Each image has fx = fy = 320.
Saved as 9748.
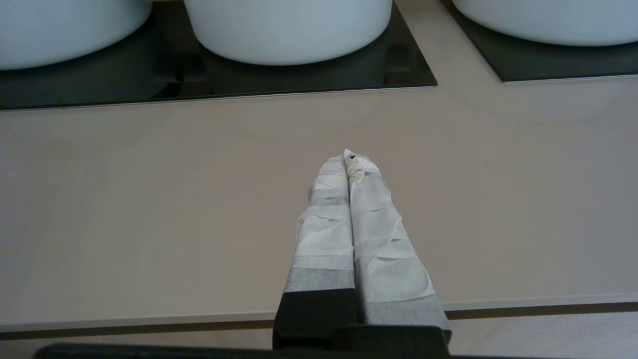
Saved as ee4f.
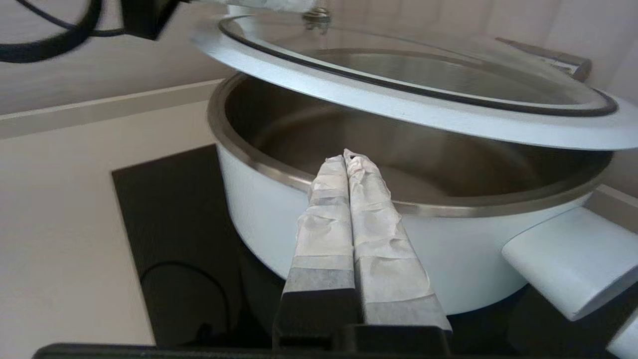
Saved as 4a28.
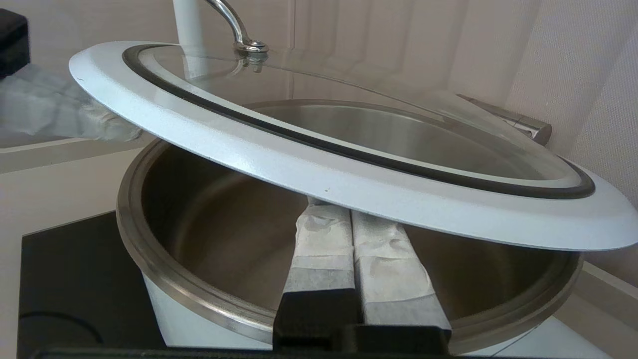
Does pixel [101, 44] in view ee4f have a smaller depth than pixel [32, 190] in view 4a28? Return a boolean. false
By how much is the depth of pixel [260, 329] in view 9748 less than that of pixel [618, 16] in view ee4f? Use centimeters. 8.3 cm
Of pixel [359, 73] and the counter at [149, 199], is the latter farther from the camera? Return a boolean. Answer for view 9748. false
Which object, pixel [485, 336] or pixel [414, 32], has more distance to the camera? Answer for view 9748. pixel [414, 32]
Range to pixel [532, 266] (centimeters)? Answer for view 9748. 24.0 cm
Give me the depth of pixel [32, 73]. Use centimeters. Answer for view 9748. 45.4 cm
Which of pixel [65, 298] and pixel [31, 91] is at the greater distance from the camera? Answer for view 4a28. pixel [65, 298]
